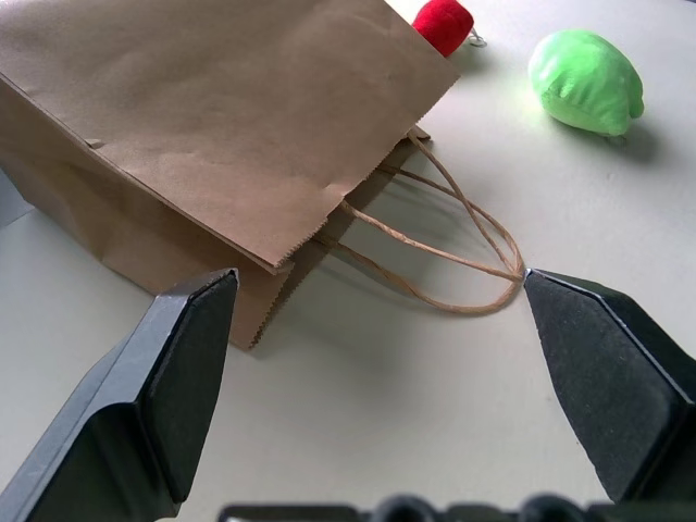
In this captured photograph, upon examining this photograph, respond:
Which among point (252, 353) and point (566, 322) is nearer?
point (566, 322)

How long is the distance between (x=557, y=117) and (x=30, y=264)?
1.120 feet

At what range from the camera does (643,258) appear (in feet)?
0.800

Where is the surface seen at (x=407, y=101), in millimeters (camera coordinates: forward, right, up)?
(231, 32, 87)

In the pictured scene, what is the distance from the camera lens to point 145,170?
0.153m

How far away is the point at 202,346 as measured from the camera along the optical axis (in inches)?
3.11

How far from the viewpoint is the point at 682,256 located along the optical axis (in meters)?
0.248

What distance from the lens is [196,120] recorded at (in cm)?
17.4

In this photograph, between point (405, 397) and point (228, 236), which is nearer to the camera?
point (228, 236)

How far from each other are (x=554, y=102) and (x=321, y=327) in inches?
9.24

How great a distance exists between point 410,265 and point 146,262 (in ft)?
0.417

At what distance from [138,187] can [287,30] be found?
117 millimetres

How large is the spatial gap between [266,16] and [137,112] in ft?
0.292

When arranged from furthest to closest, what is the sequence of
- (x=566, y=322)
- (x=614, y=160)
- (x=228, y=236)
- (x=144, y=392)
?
(x=614, y=160) > (x=228, y=236) > (x=566, y=322) > (x=144, y=392)

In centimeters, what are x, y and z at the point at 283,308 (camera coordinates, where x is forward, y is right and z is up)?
(20.3, -3.0, -2.2)

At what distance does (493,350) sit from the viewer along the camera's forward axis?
199mm

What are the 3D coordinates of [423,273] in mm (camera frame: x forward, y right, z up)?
(223, 39, -6)

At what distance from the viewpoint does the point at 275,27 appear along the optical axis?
0.210 m

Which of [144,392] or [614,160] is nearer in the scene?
[144,392]

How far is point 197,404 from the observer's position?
3.01 inches

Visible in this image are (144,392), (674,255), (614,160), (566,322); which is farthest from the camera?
(614,160)

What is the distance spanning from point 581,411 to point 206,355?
72 mm

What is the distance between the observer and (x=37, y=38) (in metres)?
0.156
